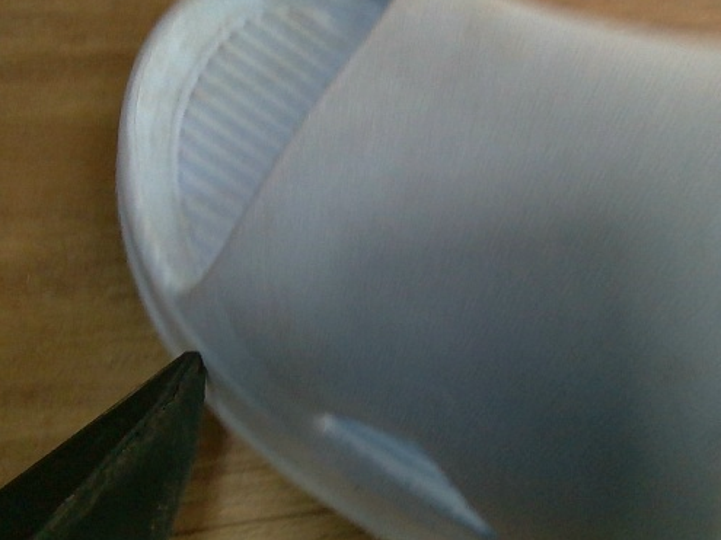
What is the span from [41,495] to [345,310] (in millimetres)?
49

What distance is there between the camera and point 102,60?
0.465 feet

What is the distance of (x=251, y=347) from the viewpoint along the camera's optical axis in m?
0.107

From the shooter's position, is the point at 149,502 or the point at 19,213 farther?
the point at 19,213

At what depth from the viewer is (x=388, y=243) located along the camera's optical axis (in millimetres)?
98

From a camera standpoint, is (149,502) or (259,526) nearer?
(149,502)

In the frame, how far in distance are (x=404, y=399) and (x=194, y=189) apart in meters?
0.064

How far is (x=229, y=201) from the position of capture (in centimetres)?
12.2

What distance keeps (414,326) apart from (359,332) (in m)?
0.010

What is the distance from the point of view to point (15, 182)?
0.428 feet

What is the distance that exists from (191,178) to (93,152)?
0.087 feet

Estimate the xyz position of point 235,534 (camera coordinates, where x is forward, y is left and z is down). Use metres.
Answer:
(0.113, 0.024, 0.050)

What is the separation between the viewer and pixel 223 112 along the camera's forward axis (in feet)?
0.431

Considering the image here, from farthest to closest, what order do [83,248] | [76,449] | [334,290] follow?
1. [83,248]
2. [334,290]
3. [76,449]

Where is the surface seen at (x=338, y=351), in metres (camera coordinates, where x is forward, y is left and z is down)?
(0.099, 0.004, 0.014)

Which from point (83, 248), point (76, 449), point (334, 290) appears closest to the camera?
point (76, 449)

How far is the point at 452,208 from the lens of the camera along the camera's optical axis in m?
0.095

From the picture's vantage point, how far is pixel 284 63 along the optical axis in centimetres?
13.6

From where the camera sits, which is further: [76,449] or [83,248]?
[83,248]

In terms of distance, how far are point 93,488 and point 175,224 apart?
60mm

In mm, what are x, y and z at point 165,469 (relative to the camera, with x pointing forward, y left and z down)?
(89, 29, 30)

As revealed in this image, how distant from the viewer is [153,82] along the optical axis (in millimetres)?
129

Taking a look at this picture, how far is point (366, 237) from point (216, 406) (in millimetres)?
45
